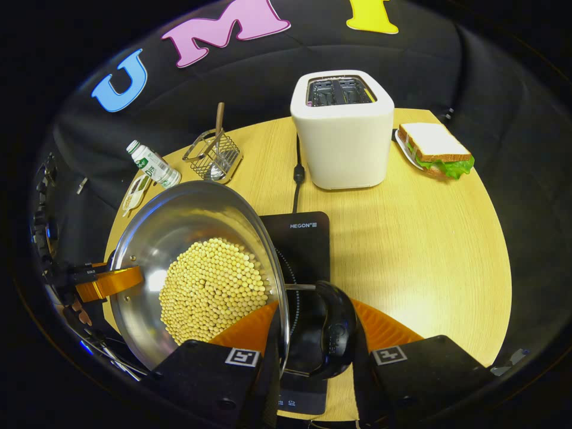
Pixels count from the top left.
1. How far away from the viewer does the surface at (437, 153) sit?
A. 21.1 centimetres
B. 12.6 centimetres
A.
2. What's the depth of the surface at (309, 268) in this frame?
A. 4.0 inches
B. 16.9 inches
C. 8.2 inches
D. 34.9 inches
C.
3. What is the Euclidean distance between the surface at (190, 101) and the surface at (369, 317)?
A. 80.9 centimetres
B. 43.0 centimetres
A.
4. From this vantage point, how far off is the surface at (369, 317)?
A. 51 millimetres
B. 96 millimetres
B.
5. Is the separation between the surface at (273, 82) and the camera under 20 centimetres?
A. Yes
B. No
B.
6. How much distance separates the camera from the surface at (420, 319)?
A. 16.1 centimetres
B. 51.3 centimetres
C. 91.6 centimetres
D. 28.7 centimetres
A.
